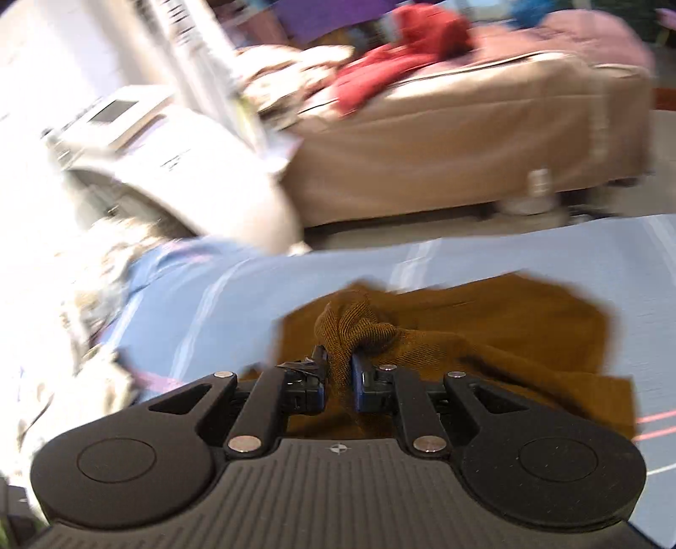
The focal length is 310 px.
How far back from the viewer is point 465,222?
106.7 cm

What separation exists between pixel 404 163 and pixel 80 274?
0.976 metres

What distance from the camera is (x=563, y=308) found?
21.3 centimetres

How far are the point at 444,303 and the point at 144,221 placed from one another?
2.688ft

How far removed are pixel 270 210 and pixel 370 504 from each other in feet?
3.359

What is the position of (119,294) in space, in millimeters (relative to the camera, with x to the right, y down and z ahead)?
(-555, 44, 628)

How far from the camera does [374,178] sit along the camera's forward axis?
1018mm

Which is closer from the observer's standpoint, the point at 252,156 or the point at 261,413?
the point at 261,413

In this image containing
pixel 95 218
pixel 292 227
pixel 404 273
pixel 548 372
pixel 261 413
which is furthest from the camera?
pixel 292 227

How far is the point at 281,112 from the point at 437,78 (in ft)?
1.626

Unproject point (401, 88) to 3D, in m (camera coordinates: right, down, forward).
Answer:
(0.160, -0.521, 0.741)

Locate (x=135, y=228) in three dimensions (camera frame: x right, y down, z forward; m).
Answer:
(-0.543, -0.127, 0.676)

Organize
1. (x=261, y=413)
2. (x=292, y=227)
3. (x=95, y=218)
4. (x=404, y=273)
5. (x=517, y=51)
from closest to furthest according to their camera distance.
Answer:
(x=261, y=413) → (x=404, y=273) → (x=517, y=51) → (x=95, y=218) → (x=292, y=227)

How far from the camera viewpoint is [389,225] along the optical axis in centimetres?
120.4

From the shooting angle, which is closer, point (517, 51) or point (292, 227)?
point (517, 51)

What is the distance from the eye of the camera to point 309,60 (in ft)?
3.188

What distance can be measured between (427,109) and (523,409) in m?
0.873

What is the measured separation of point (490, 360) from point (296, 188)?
3.628ft

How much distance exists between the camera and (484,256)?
29.2 cm

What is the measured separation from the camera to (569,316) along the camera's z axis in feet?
0.677

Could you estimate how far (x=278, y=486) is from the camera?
44 mm

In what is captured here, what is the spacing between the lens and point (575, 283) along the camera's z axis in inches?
8.74
